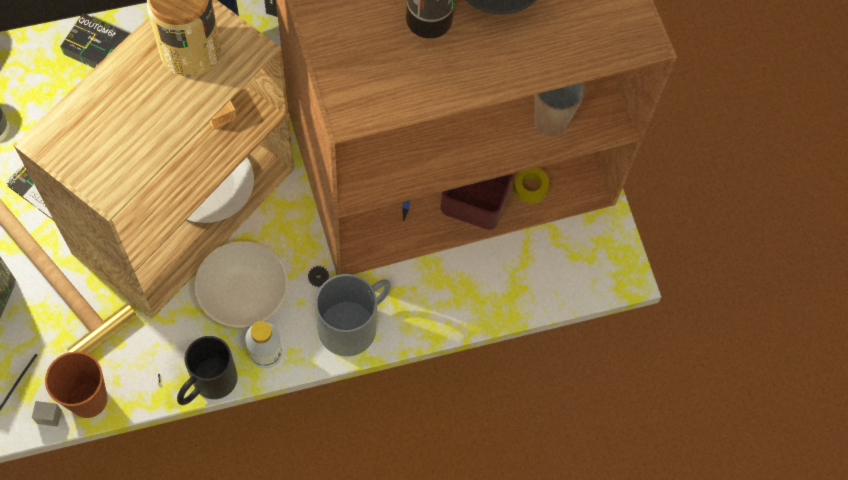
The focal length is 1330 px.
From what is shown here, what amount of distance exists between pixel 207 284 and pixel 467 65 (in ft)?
1.935

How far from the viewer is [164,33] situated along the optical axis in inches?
65.75

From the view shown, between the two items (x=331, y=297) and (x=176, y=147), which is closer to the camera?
(x=176, y=147)

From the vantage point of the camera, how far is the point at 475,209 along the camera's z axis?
6.723 ft

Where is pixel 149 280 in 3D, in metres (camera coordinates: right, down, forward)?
(-0.421, 0.062, 2.046)

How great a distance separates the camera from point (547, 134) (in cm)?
190.9

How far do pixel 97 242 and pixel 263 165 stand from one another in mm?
367

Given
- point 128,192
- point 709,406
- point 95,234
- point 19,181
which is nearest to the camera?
point 128,192

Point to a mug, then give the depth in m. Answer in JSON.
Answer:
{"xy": [208, 365], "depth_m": 1.998}

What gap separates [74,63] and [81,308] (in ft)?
1.448

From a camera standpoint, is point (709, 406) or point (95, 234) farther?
point (709, 406)

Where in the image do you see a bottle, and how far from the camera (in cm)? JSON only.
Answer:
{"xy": [264, 344], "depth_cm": 192.8}

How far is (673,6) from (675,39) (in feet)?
0.311

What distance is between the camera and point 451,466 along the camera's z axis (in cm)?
283.2

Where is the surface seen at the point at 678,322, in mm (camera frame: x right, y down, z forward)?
(569, 184, 2979)

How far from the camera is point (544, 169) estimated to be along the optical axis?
2.146 meters

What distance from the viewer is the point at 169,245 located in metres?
2.069

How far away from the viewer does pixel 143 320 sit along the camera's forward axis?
6.647 ft

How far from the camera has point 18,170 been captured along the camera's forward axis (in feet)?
6.894
